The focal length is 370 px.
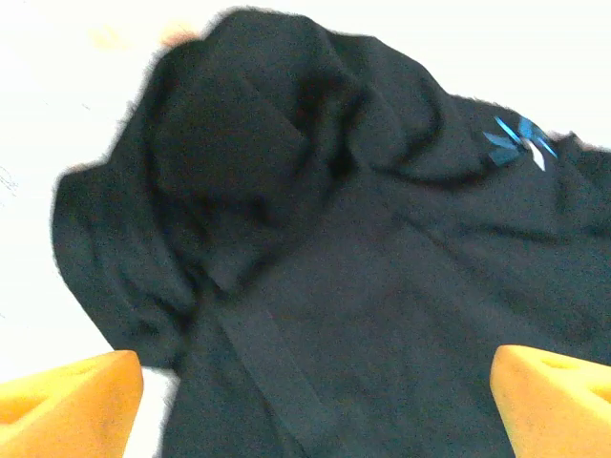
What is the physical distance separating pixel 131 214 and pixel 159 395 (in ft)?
0.34

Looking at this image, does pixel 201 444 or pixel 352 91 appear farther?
pixel 352 91

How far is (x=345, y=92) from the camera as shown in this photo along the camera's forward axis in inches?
8.61

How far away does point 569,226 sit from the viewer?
276 millimetres

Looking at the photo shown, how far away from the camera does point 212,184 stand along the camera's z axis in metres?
0.20

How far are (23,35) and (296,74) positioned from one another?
17.2cm

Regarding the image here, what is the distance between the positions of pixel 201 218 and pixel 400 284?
129 mm

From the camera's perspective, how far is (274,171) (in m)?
0.20

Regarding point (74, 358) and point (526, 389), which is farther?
point (74, 358)

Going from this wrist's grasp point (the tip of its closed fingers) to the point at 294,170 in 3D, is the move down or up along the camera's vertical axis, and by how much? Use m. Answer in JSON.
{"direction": "up", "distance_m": 0.067}

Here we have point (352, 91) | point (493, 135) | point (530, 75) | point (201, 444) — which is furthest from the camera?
point (530, 75)

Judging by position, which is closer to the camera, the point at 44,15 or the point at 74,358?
the point at 74,358

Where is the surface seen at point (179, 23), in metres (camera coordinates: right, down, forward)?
(-0.090, -0.143, 0.255)

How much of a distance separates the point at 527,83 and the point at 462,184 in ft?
0.46

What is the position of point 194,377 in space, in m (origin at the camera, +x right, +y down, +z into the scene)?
(-0.062, 0.080, 0.201)

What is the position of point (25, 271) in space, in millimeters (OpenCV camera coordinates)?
(-157, 23, 204)

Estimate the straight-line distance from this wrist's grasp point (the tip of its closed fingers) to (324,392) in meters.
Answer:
0.12

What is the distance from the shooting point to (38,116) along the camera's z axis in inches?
8.71

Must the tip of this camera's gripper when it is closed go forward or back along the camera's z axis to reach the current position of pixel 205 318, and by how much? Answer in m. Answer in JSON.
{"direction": "forward", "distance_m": 0.108}

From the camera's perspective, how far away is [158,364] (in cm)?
20.7

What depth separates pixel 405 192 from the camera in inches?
9.51

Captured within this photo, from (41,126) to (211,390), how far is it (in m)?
0.18

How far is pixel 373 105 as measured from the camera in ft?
0.73

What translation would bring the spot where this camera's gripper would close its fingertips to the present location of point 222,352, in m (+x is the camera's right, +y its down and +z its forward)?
(-0.048, 0.032, 0.107)

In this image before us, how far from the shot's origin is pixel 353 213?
0.22 m

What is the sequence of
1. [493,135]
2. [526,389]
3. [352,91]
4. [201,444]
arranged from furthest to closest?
1. [493,135]
2. [352,91]
3. [201,444]
4. [526,389]

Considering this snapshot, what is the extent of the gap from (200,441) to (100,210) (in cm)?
13.7
